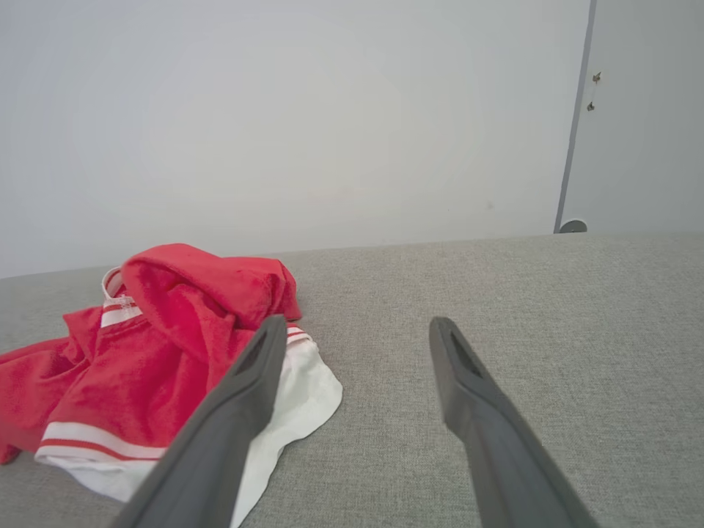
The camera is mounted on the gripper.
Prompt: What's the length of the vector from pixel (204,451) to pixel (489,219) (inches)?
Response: about 22.4 in

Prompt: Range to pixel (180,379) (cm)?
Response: about 20.2 cm

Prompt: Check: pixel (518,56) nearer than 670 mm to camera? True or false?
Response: true

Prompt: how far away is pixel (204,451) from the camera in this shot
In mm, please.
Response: about 68 mm

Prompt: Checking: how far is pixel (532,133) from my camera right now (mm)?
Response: about 500 mm

